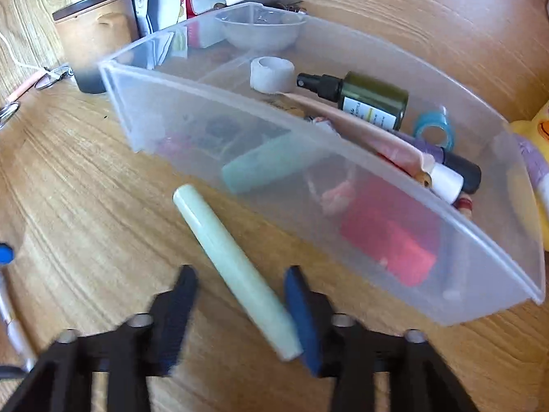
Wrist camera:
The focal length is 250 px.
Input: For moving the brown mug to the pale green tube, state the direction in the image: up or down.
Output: Down.
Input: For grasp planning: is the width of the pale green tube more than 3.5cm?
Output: No.
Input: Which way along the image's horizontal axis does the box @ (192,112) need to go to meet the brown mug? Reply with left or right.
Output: Left.
